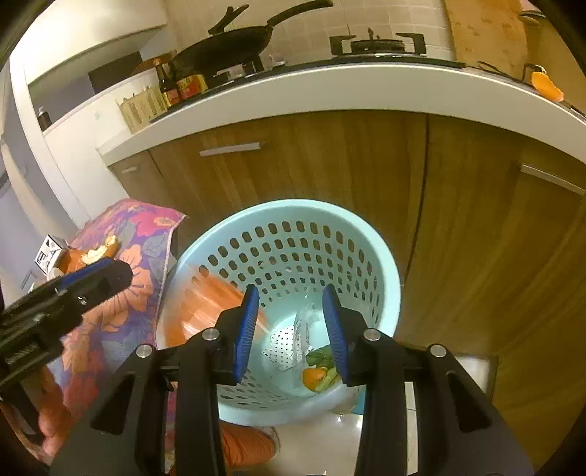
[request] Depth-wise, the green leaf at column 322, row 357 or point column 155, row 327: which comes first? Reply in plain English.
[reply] Between the green leaf at column 322, row 357 and point column 155, row 327, the one closer to the camera is point column 155, row 327.
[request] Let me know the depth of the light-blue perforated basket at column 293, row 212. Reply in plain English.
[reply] In camera coordinates, the light-blue perforated basket at column 293, row 212 has a depth of 30.5 cm.
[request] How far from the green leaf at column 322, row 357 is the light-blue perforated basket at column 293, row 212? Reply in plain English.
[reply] The distance of the light-blue perforated basket at column 293, row 212 from the green leaf at column 322, row 357 is about 25.0 cm.
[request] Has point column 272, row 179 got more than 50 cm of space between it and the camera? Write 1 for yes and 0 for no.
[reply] 0
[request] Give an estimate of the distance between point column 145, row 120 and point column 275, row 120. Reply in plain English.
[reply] The direct distance between point column 145, row 120 and point column 275, row 120 works out to 74.7 cm.
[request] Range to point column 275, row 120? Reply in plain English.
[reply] Point column 275, row 120 appears at a camera distance of 28.0 cm.
